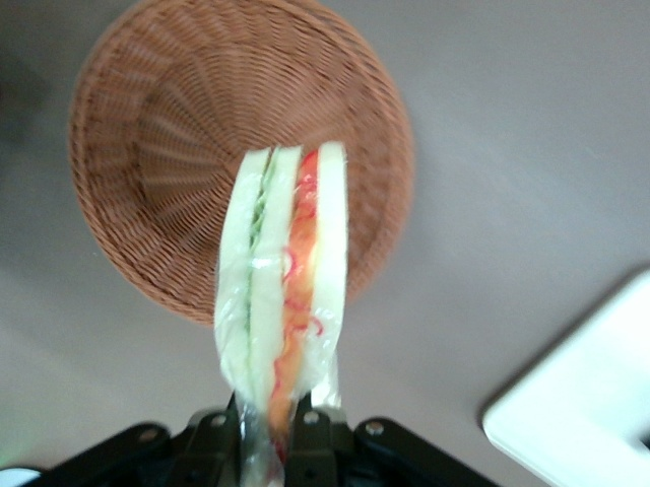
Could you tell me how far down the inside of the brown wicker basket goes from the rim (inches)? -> 2
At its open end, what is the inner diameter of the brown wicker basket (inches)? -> 11
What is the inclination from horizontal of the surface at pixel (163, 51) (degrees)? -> 60
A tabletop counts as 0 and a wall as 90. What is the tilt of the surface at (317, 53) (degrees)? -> 60
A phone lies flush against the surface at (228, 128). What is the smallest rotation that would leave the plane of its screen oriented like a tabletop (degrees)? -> 4
